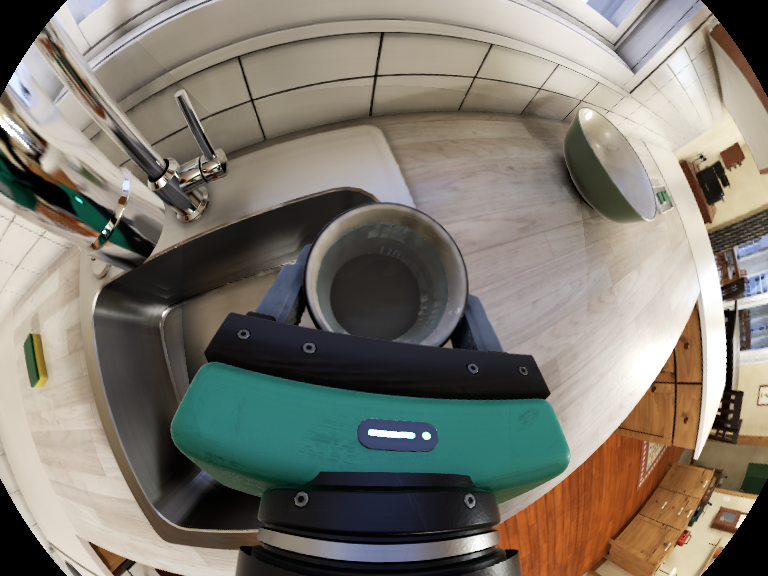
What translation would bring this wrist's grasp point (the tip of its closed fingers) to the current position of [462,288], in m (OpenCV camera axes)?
(0.039, 0.012, -0.042)

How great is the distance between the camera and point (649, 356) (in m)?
0.320

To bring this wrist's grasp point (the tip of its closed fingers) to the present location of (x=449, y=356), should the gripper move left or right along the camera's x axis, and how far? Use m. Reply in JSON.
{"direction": "right", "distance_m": 0.022}

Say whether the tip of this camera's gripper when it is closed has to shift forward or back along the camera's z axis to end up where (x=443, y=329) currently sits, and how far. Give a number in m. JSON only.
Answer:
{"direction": "back", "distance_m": 0.041}

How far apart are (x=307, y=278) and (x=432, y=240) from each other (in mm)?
69

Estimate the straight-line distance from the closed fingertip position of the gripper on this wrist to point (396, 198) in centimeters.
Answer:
15.7

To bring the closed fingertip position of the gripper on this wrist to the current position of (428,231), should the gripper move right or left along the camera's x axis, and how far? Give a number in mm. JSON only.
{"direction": "right", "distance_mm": 24}

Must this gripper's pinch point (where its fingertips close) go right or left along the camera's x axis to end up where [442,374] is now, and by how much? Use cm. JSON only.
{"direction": "right", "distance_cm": 1.8}

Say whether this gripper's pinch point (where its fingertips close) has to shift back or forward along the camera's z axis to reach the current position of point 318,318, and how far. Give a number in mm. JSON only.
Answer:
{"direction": "back", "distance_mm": 54}

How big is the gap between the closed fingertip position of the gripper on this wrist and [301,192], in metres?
0.177

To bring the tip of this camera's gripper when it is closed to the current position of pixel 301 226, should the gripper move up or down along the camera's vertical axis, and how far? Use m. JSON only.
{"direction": "up", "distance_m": 0.072}

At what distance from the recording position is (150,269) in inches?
9.99

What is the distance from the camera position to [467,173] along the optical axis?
31.5cm

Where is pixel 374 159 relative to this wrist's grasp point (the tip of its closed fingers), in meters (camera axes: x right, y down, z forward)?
(-0.011, -0.149, 0.132)

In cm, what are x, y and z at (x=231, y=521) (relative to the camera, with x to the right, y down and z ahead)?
(-20.9, 32.0, 20.4)

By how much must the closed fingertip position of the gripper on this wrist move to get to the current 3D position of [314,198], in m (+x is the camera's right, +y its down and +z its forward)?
(-0.081, -0.093, 0.119)

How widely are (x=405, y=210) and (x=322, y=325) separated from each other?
68mm

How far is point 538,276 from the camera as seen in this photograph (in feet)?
0.990

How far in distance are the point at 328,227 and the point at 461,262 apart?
67 millimetres

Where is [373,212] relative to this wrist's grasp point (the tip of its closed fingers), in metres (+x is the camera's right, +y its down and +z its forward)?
(-0.004, -0.026, -0.038)
